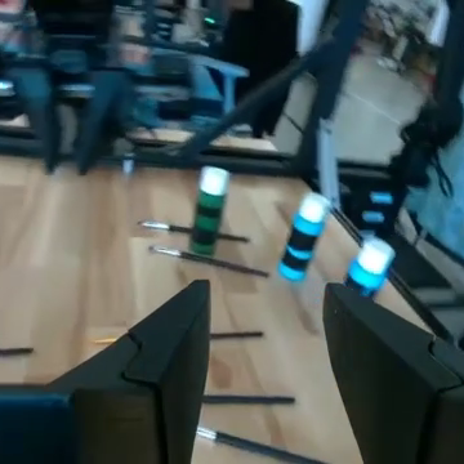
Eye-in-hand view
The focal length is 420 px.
Relative to the camera, the white cap at x=213, y=184 sits at a depth of 45 centimetres.
The left-right offset of the white cap at x=213, y=184 with respect to the end effector is 3 centimetres to the left.
